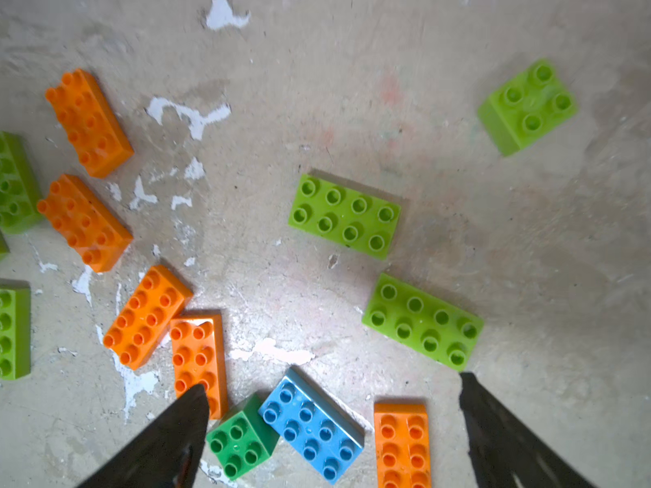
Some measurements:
From point (529, 147) to the lime green square brick at (527, 105) it is 2.7 centimeters.
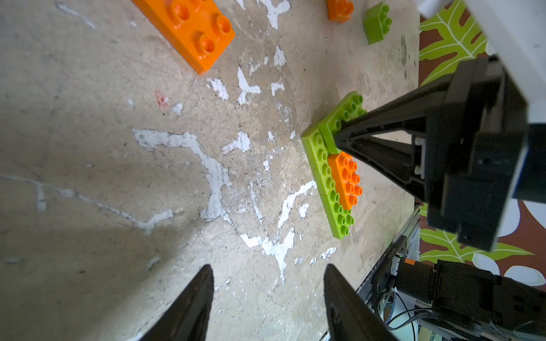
From point (314, 223) to the orange brick at (347, 180) it is 5.4 centimeters.
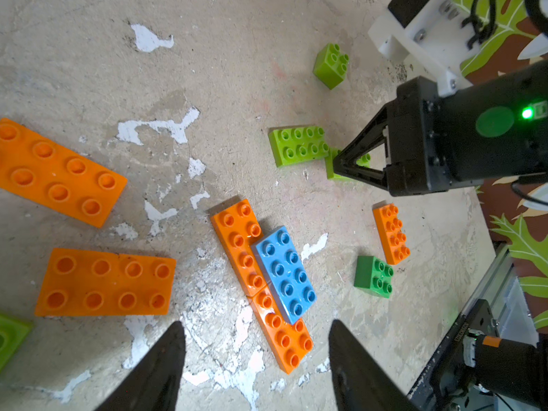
From point (350, 280) to the blue brick at (284, 276) it is 10.0 centimeters.
